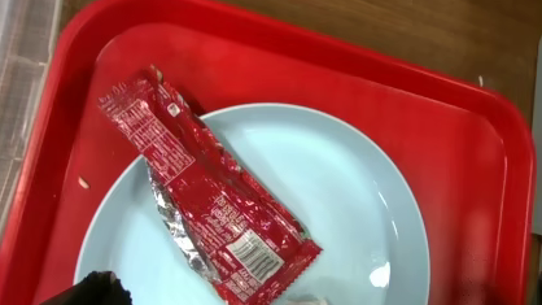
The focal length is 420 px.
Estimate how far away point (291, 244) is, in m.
0.224
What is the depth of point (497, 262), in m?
0.298
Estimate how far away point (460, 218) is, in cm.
29.0
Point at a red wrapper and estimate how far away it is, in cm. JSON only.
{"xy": [258, 248], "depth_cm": 21.5}
